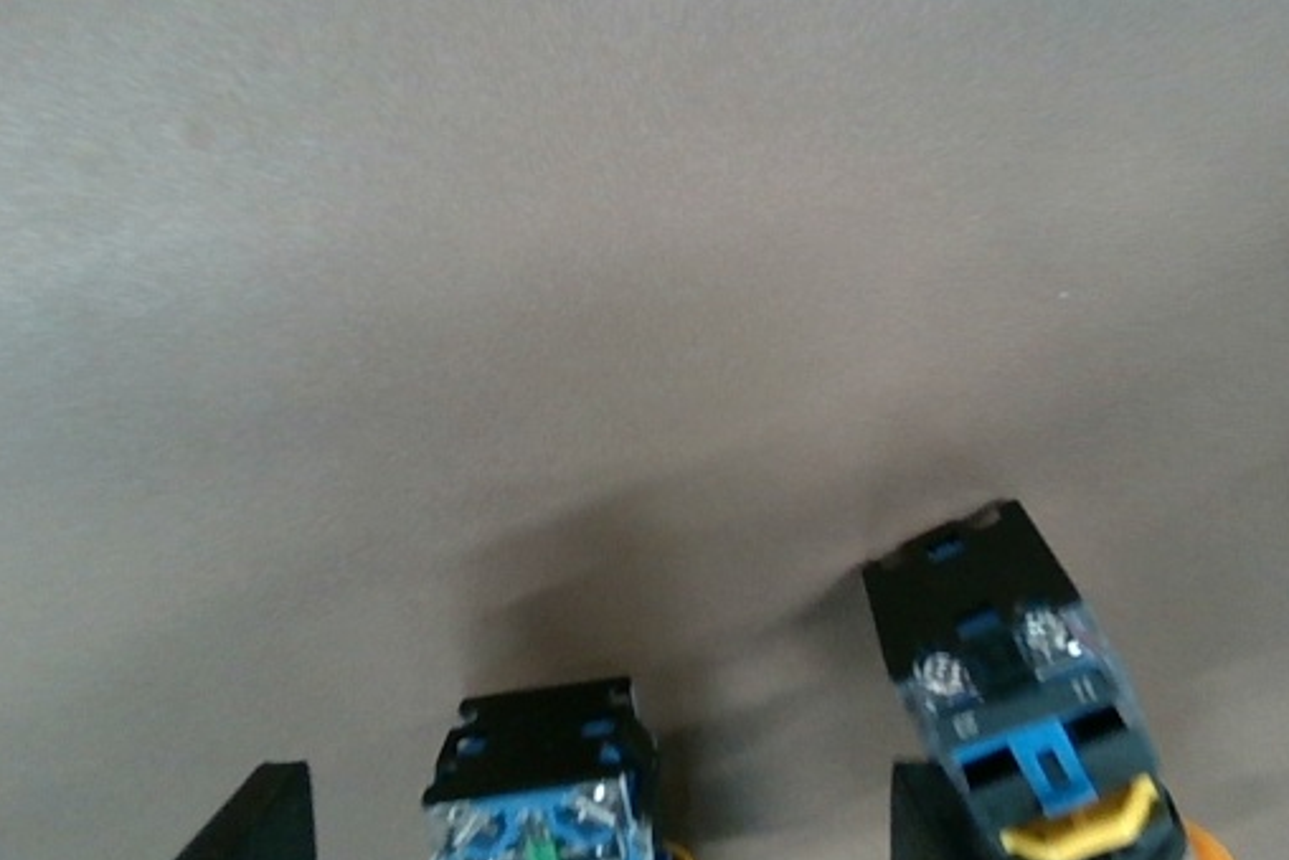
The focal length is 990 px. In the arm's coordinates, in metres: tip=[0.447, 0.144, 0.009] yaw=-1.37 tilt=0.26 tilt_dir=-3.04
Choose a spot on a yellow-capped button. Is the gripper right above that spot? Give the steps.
Yellow-capped button: at (544, 856)
Where the gripper would land: (608, 781)
Error right in the picture ≈ -0.009 m
Error up in the picture ≈ -0.006 m
Picture right, in the arm's axes = (cos(yaw), sin(yaw)) = (cos(-1.37), sin(-1.37)) = (0.199, -0.980)
Picture up, in the arm's axes = (-sin(yaw), cos(yaw)) = (0.980, 0.199)
Move = error right · picture right + error up · picture up = -0.009 · (0.199, -0.980) + (-0.006) · (0.980, 0.199) = (-0.008, 0.008) m
New position = tip + move = (0.447, 0.144) + (-0.008, 0.008) = (0.439, 0.152) m
Length of the move = √((-0.008)² + 0.008²) = 0.011 m
Lined up (within 0.02 m)? 0.011 < 0.02, so yes
